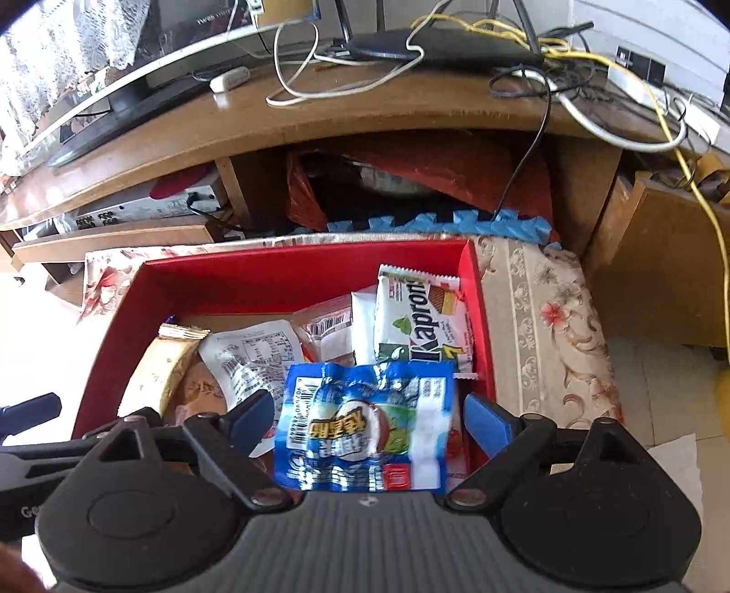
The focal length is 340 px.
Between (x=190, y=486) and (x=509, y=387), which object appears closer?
(x=190, y=486)

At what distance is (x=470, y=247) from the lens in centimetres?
21.8

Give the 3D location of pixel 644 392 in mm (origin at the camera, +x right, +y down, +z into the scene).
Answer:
(488, 134, 443)

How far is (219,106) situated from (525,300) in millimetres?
400

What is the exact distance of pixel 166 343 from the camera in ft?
0.657

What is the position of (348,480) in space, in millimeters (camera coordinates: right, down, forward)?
(-9, 78, 148)

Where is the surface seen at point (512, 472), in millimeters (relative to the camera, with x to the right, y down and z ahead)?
(31, 33, 63)

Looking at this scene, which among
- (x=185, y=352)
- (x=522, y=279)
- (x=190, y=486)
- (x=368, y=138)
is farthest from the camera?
(x=368, y=138)

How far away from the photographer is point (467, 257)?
0.719ft

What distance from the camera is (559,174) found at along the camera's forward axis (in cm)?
39.4

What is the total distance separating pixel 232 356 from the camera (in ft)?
0.643

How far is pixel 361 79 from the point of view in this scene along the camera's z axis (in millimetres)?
297

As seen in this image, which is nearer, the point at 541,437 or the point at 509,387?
the point at 541,437

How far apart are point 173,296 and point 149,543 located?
0.299m

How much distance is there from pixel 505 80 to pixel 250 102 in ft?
0.891

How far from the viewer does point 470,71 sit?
0.291 meters

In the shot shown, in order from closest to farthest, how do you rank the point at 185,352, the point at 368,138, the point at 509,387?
the point at 185,352 → the point at 509,387 → the point at 368,138

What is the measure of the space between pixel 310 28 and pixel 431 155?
1.431 ft

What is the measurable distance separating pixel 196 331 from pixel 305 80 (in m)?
0.310

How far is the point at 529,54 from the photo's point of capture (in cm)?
27.2

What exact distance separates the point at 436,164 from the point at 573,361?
0.241 meters

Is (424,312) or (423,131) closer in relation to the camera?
(424,312)

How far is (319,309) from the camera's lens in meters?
0.255
